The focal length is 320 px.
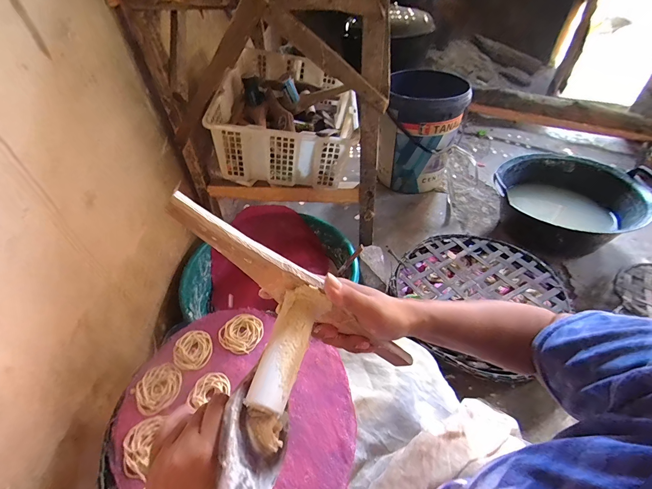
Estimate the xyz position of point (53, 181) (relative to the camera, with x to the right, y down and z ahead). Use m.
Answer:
(-0.422, -0.097, 0.492)

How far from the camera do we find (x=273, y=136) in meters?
0.741

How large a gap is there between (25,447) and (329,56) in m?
0.807

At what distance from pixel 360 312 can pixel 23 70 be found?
22.72 inches

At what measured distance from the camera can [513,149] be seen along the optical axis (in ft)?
5.093

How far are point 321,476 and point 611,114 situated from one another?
2.094 m

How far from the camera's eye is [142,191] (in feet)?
2.351

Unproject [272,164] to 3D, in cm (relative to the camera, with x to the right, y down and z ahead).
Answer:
(-13.6, -20.4, 81.0)

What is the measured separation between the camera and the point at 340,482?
0.415 meters

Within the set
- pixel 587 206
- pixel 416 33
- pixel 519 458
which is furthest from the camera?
pixel 416 33

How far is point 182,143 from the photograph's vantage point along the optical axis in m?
0.813

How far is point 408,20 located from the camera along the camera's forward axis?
1.768m

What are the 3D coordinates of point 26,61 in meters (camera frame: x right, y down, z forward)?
(-0.429, -0.262, 0.456)

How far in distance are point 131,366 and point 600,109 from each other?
7.152ft

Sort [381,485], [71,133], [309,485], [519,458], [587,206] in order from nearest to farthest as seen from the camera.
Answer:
[519,458] < [309,485] < [381,485] < [71,133] < [587,206]

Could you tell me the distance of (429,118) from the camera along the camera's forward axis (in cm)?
113.3

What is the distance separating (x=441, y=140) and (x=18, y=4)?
3.550 ft

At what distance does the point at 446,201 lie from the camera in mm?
1219

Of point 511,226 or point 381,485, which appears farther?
point 511,226

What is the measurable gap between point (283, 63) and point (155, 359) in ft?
3.103

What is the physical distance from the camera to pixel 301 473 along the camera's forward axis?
42.4 centimetres

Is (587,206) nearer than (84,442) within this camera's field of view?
No
